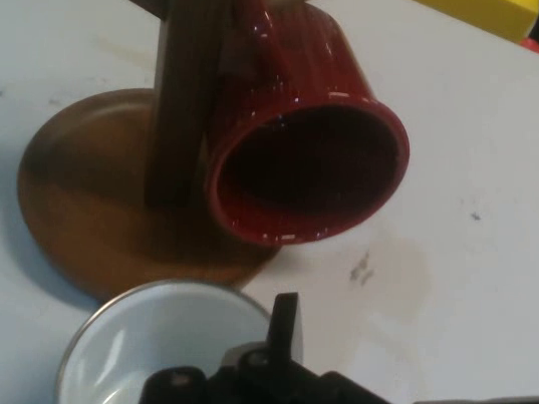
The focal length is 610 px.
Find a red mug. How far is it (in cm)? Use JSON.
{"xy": [308, 153], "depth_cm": 34.4}
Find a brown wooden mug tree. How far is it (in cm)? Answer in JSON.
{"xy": [112, 198], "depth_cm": 32.2}
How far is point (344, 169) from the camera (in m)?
0.33
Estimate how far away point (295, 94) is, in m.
0.24
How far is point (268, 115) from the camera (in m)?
0.24
